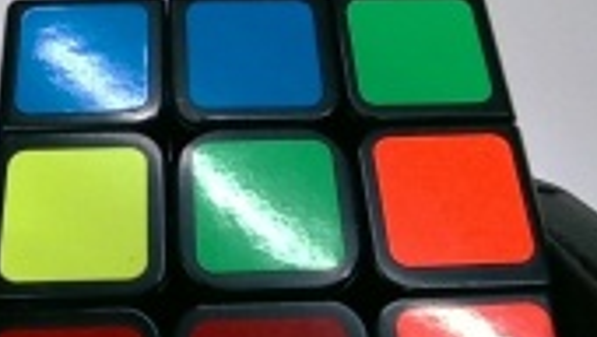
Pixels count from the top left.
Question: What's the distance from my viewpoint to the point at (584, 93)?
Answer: 22.6 cm

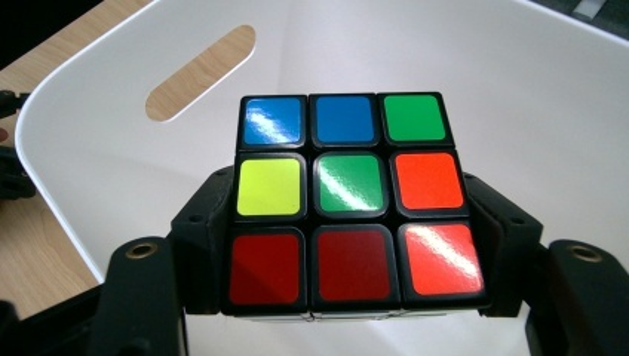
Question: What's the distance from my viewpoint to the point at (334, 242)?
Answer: 7.2 cm

